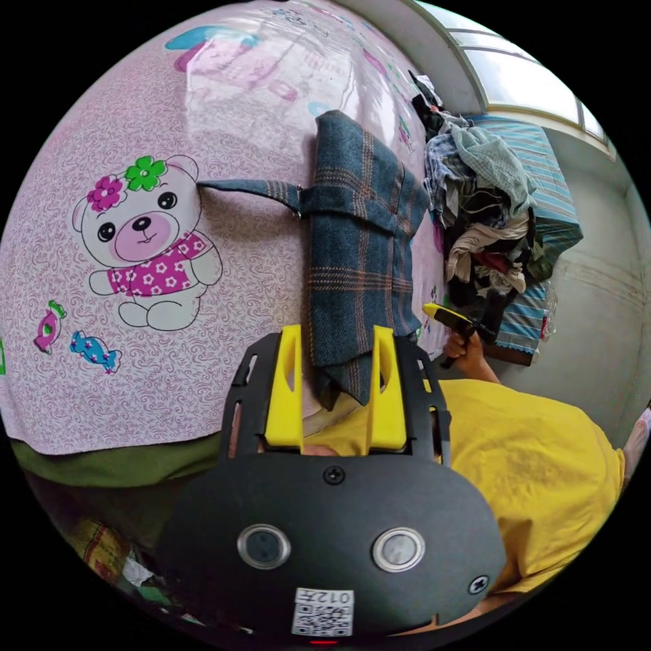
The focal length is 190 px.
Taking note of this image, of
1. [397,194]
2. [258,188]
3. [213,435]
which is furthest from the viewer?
[397,194]

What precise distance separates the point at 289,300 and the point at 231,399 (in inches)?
5.71

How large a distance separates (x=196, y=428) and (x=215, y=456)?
51 millimetres

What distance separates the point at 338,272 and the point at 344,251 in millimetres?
23

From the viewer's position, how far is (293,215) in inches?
7.29

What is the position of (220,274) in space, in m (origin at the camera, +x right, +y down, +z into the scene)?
(-0.097, -0.051, 0.149)

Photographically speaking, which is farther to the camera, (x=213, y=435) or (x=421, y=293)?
(x=421, y=293)

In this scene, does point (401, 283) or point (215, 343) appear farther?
point (401, 283)

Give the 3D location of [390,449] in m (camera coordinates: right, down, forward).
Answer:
(0.023, 0.044, 0.061)

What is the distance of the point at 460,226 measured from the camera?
574 millimetres

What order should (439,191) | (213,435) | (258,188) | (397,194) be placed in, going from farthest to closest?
(439,191) → (397,194) → (213,435) → (258,188)

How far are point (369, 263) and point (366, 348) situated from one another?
0.103 metres

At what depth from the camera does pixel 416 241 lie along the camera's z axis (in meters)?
0.432

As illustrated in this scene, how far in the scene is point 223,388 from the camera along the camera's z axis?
0.168 meters

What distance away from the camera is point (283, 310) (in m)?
0.201

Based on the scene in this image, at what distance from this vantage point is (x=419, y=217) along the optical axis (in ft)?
1.002

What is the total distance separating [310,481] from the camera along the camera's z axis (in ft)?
0.148

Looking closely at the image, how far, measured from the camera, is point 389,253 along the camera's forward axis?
246 mm

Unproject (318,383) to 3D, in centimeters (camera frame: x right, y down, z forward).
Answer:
(-1.3, 6.1, 21.9)

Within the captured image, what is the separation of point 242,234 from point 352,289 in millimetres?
126

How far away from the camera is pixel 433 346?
0.669 meters

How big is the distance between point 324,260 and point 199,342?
0.141 metres

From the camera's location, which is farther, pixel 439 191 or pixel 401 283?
pixel 439 191
